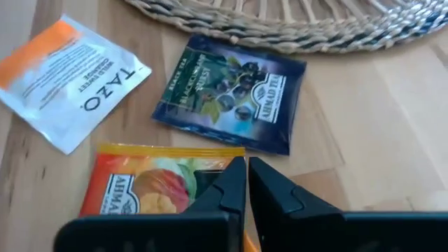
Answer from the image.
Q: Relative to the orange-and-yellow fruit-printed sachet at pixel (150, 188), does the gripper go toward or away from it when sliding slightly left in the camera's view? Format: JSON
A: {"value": "toward"}
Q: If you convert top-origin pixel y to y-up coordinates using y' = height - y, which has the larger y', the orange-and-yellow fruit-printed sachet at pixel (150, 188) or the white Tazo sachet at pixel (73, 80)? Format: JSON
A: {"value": "the white Tazo sachet"}
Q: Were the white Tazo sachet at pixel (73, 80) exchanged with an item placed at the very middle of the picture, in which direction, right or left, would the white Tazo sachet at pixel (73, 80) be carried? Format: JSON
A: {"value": "right"}
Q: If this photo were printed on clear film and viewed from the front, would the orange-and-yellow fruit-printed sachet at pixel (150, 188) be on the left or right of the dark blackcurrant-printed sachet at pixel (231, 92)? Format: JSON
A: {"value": "left"}
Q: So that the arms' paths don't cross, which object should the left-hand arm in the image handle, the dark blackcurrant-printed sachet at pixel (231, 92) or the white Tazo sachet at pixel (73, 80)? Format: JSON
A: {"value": "the white Tazo sachet"}
